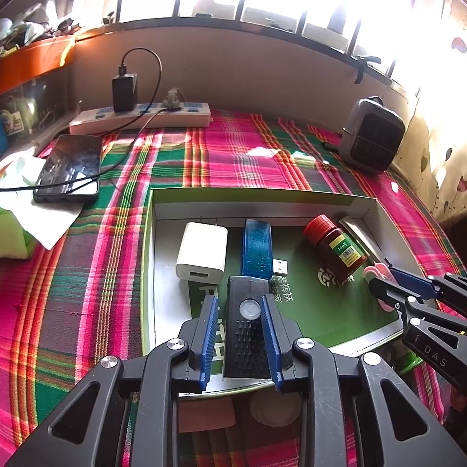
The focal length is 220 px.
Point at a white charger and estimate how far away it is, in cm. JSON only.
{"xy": [201, 252], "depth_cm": 14.9}
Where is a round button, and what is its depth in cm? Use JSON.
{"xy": [250, 309], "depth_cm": 12.8}
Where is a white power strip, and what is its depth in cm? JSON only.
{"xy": [158, 121], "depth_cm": 30.6}
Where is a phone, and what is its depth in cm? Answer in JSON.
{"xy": [69, 168], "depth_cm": 18.6}
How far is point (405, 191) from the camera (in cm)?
36.9
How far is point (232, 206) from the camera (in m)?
0.19
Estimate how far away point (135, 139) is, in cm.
27.4
